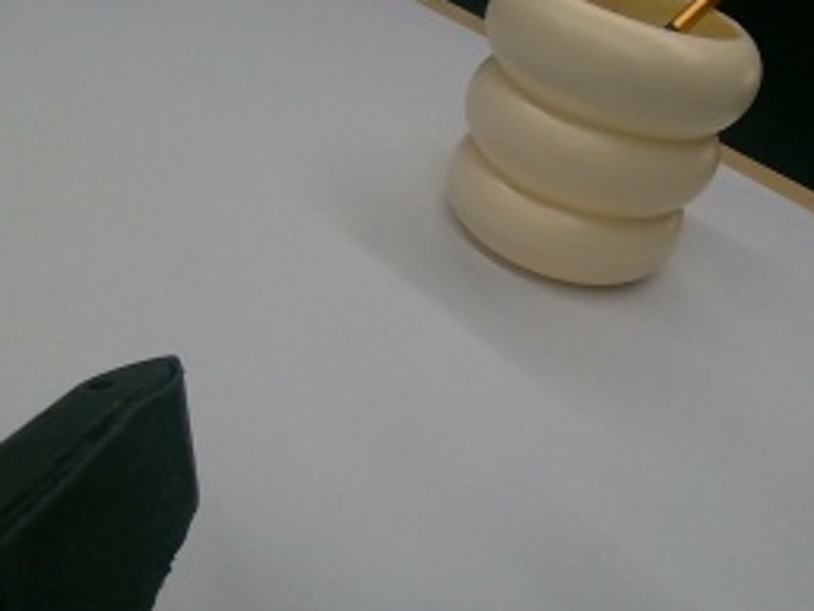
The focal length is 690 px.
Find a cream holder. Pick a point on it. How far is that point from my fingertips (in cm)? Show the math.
Where the fingertips would meet: pixel (509, 375), depth ≈ 11.2 cm
Cream holder: pixel (603, 118), depth ≈ 23.2 cm
Ahead = object depth - fingertip depth = 23.2 - 11.2 = 12.0 cm
Right of the fingertips ≈ 4.1 cm
Down from the fingertips ≈ -8.0 cm
Straight-line distance = √(ahead² + right² + down²) = √(12.0² + 4.1² + (-8.0)²) = 15.0 cm
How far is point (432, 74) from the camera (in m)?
0.431
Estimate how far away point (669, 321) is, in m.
0.278
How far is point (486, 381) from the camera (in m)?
0.223
